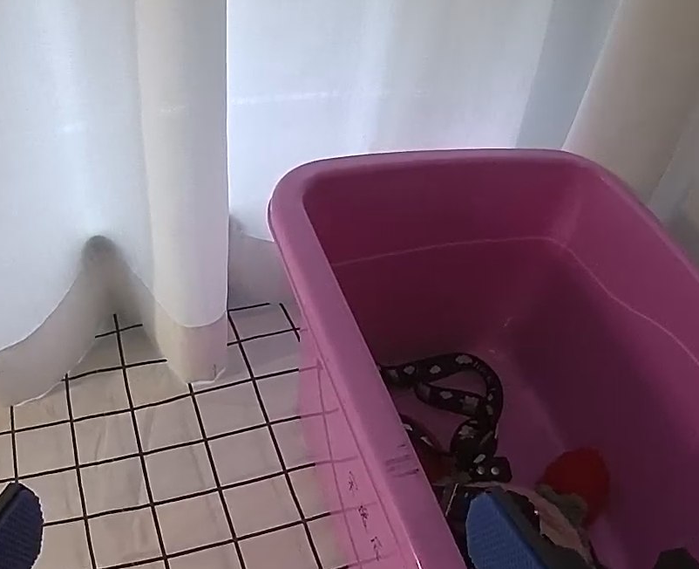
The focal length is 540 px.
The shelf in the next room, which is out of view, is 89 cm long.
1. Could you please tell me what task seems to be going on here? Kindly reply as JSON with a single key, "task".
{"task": "picking up or placing items in a pink bin"}
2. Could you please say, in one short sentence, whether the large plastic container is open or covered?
The container is open, with no lid on it.
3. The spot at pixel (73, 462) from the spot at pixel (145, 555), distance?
A string stretched from the spot at pixel (73, 462) to the spot at pixel (145, 555) would measure 85 millimeters.
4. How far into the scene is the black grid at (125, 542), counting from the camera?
Measured from the camera, the black grid at (125, 542) is 287 millimeters away.
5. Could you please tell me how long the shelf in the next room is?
89 cm long
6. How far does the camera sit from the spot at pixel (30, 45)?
The photo places the spot at pixel (30, 45) at a depth of 227 millimeters.
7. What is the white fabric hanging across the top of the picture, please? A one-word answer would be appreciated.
Curtain
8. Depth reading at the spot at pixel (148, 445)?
Measured from the camera, the spot at pixel (148, 445) is 339 millimeters away.
